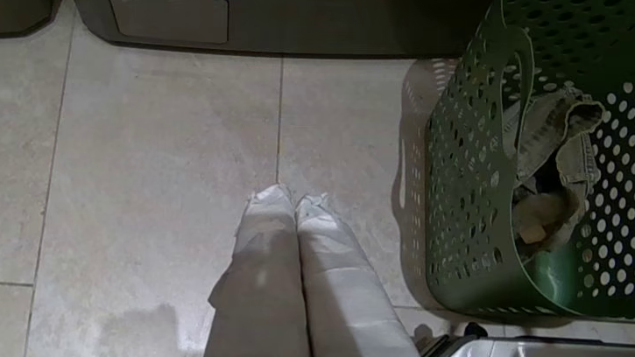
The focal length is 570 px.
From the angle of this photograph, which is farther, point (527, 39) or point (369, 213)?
point (369, 213)

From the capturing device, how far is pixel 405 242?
2.977ft

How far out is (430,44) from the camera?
0.97 m

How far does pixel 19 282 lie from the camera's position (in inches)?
31.30

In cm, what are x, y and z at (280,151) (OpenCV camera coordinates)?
(-6.2, -4.2, 92.8)

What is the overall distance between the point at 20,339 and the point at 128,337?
0.16 metres

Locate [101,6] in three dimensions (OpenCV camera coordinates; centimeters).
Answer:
(-31.9, -25.3, 83.4)

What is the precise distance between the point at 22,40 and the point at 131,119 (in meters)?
0.23

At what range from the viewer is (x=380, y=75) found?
1.00m

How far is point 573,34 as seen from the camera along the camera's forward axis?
0.83m

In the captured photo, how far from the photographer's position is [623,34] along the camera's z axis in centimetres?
82.6

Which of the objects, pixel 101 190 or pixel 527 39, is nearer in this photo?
pixel 527 39

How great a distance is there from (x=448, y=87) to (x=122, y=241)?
521 mm

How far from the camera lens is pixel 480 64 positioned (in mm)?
715

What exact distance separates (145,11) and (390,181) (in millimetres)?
454

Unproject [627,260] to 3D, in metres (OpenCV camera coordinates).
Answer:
(0.407, 0.111, 0.809)

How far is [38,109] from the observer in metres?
0.89

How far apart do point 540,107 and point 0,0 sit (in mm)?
807

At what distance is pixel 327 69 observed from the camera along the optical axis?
99.0 centimetres

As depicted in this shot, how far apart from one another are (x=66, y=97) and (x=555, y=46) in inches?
28.88
